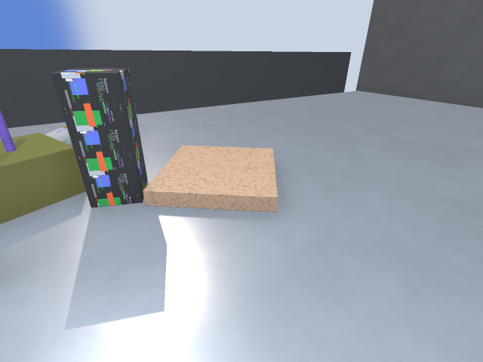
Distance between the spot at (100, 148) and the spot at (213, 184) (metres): 0.129
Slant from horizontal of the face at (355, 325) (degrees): 0
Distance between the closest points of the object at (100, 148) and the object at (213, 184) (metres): 0.006
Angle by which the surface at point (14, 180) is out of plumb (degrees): 0
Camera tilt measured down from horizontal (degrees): 27
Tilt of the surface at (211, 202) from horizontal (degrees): 90
